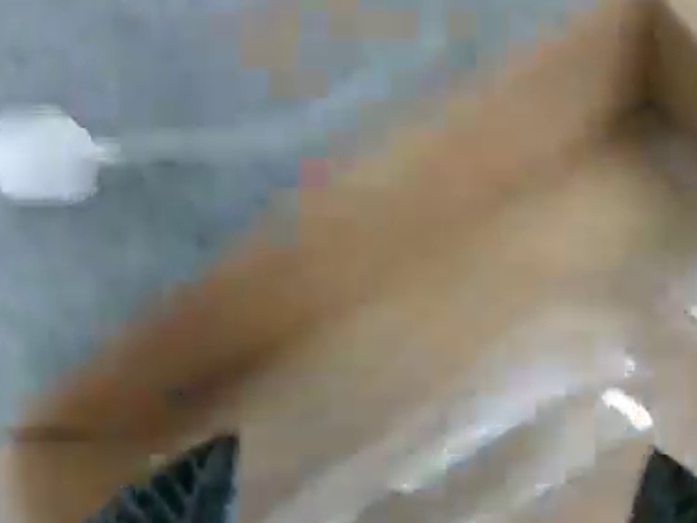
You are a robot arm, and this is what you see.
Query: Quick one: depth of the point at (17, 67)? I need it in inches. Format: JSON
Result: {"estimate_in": 10.1}
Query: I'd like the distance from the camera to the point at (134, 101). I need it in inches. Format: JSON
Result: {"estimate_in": 9.5}
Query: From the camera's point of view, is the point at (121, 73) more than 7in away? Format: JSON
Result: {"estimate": true}
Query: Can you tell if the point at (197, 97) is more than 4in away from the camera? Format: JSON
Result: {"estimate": true}
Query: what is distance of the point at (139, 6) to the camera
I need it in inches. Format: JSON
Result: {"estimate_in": 9.7}
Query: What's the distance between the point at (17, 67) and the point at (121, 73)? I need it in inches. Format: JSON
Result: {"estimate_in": 1.5}
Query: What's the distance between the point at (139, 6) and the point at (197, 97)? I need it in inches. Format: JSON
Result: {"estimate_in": 1.4}
